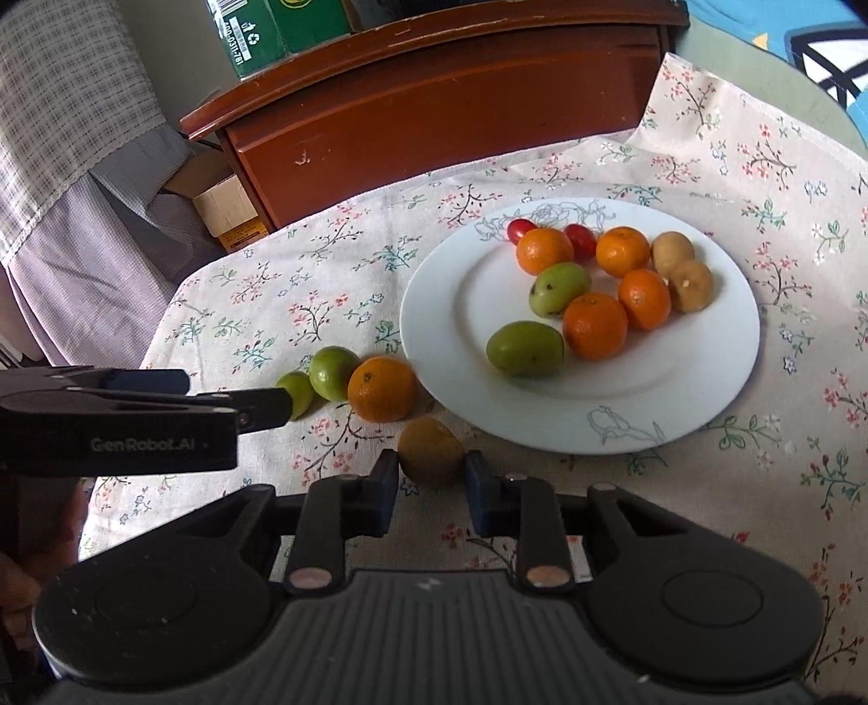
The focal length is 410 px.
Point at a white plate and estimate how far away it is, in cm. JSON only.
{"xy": [676, 375], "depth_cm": 16.2}
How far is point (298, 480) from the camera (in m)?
0.195
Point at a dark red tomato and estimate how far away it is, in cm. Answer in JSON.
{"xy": [583, 241], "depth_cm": 22.3}
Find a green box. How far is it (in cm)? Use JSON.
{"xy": [263, 37], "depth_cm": 23.8}
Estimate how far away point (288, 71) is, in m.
0.261
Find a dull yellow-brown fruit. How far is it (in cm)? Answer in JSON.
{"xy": [429, 451], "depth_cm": 13.9}
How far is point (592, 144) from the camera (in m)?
0.327
